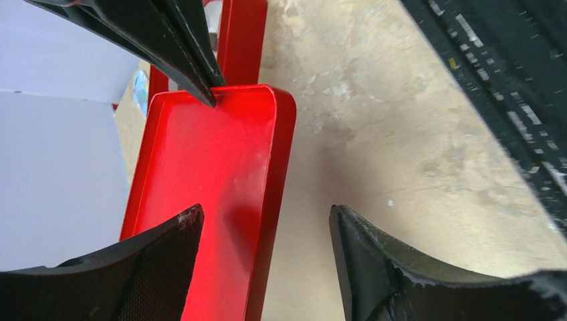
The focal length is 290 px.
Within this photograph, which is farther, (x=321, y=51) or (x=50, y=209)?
(x=50, y=209)

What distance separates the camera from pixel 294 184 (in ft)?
1.136

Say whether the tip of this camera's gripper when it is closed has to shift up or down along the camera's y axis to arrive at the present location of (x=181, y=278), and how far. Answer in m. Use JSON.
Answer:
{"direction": "down", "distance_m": 0.021}

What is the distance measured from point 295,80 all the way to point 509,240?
0.836ft

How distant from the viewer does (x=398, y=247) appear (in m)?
0.090

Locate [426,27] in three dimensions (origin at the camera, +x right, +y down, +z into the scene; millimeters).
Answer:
(118, -116, 242)

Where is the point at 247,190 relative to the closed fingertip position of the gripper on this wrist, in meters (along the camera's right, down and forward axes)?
(-0.013, -0.011, 0.001)

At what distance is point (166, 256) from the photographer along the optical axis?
0.098 m

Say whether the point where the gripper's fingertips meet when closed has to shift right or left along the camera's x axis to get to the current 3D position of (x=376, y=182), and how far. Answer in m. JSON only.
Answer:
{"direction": "right", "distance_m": 0.093}

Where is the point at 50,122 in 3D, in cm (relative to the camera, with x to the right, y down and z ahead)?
(-58.1, -10.1, 69.6)

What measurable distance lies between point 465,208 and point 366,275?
0.587 ft

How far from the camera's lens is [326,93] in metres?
0.312

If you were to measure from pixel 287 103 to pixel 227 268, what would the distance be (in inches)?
3.56

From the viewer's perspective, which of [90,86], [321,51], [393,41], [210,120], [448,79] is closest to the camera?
[210,120]

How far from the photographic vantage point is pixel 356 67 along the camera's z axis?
0.287m

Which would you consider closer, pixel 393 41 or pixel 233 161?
pixel 233 161

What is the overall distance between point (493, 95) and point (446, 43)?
5.7cm

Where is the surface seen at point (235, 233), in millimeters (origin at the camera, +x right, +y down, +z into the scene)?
(-27, 37, 150)

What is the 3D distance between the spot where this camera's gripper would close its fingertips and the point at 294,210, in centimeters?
20.2

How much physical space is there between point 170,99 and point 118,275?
185mm

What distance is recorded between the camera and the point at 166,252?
98mm

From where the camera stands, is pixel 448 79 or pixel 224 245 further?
pixel 448 79

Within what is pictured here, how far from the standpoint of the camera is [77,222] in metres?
0.632

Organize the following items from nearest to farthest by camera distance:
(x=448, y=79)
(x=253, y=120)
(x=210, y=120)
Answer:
(x=253, y=120)
(x=210, y=120)
(x=448, y=79)

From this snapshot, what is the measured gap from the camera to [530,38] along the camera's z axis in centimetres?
19.4

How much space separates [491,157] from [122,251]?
0.794ft

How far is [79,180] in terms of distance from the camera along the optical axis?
674 millimetres
